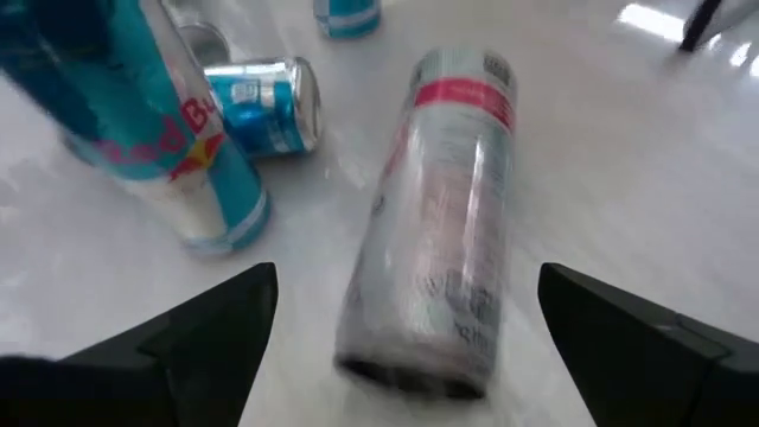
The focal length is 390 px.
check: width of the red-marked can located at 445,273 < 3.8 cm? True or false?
False.
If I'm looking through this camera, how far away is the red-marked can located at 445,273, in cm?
12.0
